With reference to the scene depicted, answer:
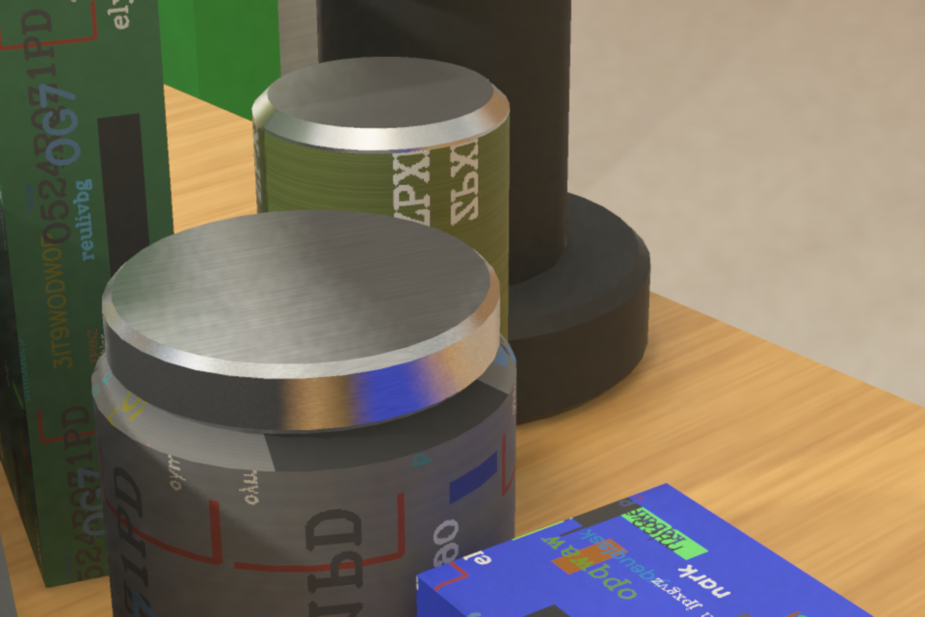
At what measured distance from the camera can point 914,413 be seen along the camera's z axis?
1.947 feet

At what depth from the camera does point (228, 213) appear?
744 mm

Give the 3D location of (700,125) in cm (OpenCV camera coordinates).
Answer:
(37.1, -28.6, 301.7)

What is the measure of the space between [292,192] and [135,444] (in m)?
0.12

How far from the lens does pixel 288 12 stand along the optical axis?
6.781 feet

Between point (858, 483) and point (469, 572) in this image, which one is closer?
point (469, 572)

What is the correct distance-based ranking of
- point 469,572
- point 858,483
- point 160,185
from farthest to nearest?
point 858,483 > point 160,185 > point 469,572

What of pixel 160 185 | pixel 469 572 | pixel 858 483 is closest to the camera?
pixel 469 572

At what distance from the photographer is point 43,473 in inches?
19.36

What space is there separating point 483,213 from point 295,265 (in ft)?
0.30

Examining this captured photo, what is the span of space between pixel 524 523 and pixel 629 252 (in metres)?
0.12

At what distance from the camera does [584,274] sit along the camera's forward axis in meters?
0.60

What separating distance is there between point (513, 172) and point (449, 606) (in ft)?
0.77

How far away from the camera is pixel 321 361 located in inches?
14.32

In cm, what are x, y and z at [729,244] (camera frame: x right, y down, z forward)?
(35.8, -8.6, 258.5)

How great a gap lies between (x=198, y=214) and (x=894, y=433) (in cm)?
29.2

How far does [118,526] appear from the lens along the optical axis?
0.40m

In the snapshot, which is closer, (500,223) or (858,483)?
(500,223)

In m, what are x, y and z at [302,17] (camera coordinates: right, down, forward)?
(-0.173, -0.313, 2.081)

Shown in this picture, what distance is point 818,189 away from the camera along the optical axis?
9.080ft

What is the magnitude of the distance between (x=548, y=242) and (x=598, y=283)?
2.1 centimetres

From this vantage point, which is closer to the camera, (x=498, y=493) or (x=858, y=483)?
(x=498, y=493)

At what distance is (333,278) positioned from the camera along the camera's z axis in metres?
0.40
